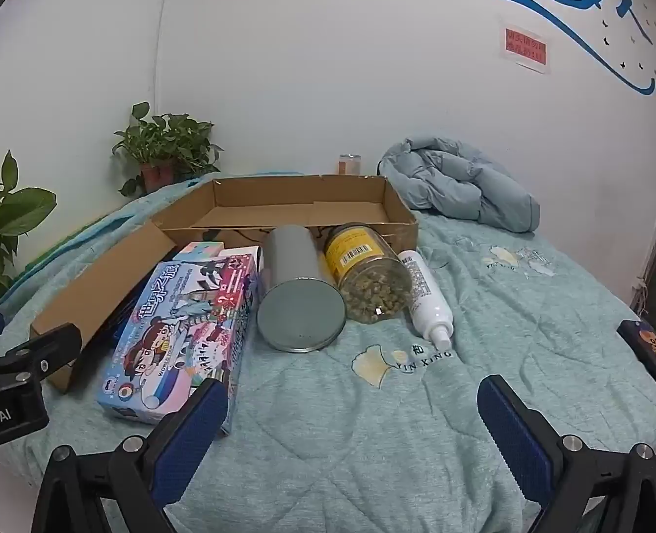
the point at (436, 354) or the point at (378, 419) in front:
point at (378, 419)
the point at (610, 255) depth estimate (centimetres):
123.5
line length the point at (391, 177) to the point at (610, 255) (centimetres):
163.2
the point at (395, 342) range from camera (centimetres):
29.4
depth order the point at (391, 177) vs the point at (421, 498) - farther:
point at (391, 177)
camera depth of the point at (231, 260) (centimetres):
32.4
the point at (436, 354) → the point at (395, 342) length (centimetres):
4.5
